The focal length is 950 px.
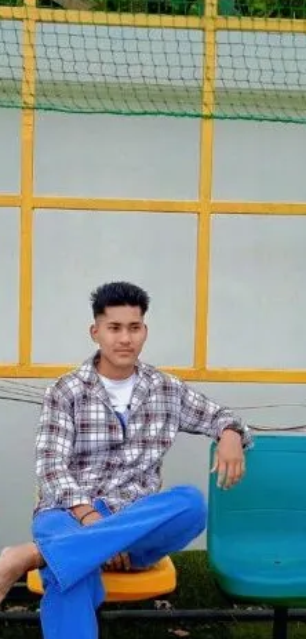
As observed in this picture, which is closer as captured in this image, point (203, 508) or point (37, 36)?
point (203, 508)

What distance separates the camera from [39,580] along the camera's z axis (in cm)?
284

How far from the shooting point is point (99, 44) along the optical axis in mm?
3796

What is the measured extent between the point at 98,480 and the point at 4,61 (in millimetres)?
1776

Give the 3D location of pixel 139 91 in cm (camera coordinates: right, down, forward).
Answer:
(-5, -95, 392)

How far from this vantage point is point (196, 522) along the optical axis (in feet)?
8.75

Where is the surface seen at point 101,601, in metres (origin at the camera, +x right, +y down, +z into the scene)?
(-0.15, 0.79, 2.69)

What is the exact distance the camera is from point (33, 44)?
3523 mm

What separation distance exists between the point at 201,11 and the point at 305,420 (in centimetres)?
181

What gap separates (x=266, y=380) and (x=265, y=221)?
2.70ft

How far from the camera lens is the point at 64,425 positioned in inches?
115

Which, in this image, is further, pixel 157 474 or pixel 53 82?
pixel 53 82

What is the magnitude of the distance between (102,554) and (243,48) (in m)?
2.23

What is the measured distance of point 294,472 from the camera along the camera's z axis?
3.48 metres

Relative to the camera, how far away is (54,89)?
388cm

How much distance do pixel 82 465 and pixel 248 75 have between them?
1.81 meters

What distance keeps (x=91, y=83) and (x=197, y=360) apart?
1199 mm

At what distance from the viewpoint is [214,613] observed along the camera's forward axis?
3243 millimetres

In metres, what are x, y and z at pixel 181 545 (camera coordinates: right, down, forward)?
(0.08, 0.64, 2.73)

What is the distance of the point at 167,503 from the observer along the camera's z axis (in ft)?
8.62

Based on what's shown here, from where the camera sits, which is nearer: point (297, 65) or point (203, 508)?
point (203, 508)
